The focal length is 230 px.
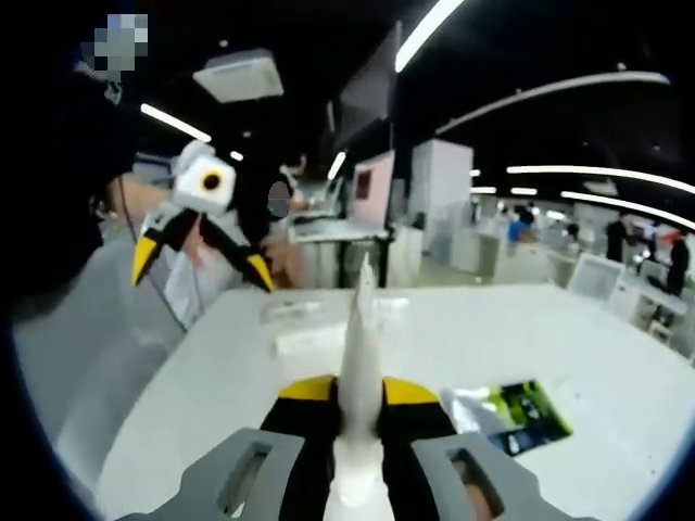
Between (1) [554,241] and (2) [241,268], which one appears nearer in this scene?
(2) [241,268]

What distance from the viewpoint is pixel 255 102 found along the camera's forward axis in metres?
2.77

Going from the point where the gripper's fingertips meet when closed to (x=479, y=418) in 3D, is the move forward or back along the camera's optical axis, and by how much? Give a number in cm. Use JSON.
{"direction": "forward", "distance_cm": 6.9}

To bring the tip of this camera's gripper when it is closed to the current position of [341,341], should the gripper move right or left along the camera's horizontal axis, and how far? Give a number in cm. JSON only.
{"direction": "left", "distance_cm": 4.2}

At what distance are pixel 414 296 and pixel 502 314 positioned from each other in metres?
0.23

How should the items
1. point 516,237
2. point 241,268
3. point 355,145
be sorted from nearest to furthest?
point 241,268 → point 355,145 → point 516,237

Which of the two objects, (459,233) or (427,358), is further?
(459,233)

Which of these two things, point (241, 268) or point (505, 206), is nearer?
point (241, 268)

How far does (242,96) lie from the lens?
2.03m

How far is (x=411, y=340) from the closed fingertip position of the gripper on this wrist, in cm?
26.3

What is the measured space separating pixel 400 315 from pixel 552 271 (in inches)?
91.39

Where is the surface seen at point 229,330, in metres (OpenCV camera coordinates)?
(-0.232, 0.104, 0.349)

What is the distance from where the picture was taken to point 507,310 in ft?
1.62

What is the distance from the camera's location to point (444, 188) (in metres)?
4.04

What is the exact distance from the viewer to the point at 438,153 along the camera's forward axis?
391.8cm

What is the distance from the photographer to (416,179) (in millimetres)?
4364

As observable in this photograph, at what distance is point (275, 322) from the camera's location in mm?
397

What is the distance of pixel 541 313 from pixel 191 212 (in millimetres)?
761

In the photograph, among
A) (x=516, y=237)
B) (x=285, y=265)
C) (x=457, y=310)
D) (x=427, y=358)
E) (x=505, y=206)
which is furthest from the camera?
(x=505, y=206)

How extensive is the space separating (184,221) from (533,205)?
528.1cm

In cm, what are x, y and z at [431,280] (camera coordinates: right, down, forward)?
(95.9, 12.7, 305.9)

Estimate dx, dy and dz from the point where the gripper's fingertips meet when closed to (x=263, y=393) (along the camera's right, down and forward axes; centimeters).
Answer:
(-12.8, 9.0, 10.1)

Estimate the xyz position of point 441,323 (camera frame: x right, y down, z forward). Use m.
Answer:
(0.158, 0.104, 0.430)

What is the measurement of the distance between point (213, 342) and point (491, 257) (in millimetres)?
3653

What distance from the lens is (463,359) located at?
0.32 m

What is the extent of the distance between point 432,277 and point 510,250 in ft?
3.94

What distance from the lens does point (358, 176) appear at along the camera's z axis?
2.813 ft
